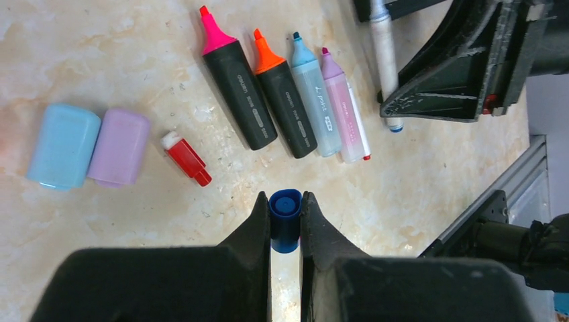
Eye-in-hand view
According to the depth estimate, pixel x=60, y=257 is 15.9 cm from the camera.
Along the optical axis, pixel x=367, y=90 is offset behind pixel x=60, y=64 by 13.1 cm.
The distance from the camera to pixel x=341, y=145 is 25.7 cm.
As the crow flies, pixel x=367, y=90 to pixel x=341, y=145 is 6.9 cm.
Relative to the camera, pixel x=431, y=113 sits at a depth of 26.1 cm.
